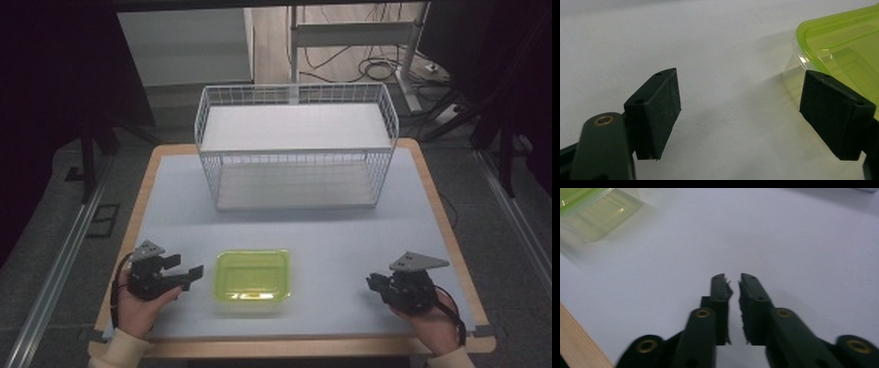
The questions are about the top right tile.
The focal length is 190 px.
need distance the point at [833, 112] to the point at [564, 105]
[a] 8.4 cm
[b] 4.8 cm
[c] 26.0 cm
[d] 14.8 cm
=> [d] 14.8 cm
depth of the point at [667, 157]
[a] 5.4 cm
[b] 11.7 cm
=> [b] 11.7 cm
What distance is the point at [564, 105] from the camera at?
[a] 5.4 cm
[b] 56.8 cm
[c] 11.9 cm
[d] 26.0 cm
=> [c] 11.9 cm
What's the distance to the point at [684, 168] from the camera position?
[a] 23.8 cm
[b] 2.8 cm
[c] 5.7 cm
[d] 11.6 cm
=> [d] 11.6 cm
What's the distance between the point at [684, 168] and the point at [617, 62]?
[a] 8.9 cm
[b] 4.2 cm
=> [a] 8.9 cm
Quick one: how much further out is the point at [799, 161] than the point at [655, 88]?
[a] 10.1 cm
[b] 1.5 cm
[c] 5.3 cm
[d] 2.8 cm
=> [c] 5.3 cm
